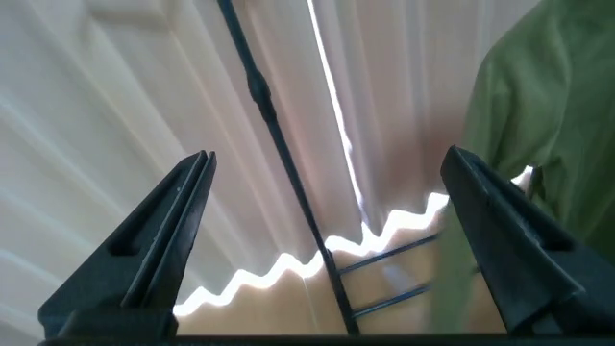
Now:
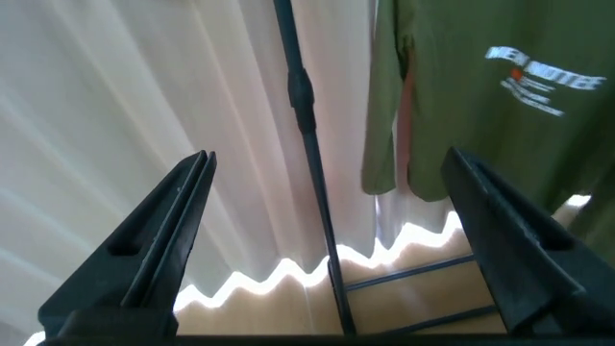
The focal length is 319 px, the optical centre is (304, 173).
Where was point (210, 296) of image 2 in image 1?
[218, 294]
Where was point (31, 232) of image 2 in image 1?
[55, 243]
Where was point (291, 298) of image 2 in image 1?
[292, 290]
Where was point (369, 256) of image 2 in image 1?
[359, 243]
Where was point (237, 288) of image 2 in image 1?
[242, 285]
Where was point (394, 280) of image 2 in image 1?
[382, 259]
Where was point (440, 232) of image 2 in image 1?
[423, 212]
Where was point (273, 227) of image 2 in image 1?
[267, 223]
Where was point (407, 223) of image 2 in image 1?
[393, 210]
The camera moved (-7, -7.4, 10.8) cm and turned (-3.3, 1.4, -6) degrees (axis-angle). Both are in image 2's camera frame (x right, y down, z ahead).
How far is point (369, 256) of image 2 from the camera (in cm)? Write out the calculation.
Same point in image 1: (359, 243)
Lens distortion: small
Without the rotation = (359, 243) rotated by (3.3, -1.4, 6) degrees = (344, 229)
Shift in y = 229 - 256 = -27 px
Pixels from centre = 229 - 173 = 56 px
Depth = (focal length × move down - pixels from centre × move ahead) / shift = (319 × (-7.4) - 56 × 10.8) / (-27) = (-2360.6 - 604.8) / (-27) = -2965.4 / (-27) = 109.8 cm
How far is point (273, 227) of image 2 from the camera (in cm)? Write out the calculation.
Same point in image 1: (267, 223)
Lens distortion: small
Without the rotation = (267, 223) rotated by (3.3, -1.4, 6) degrees = (255, 200)
Shift in y = 200 - 227 = -27 px
Pixels from centre = 200 - 173 = 27 px
Depth = (focal length × move down - pixels from centre × move ahead) / shift = (319 × (-7.4) - 27 × 10.8) / (-27) = (-2360.6 - 291.6) / (-27) = -2652.2 / (-27) = 98.2 cm
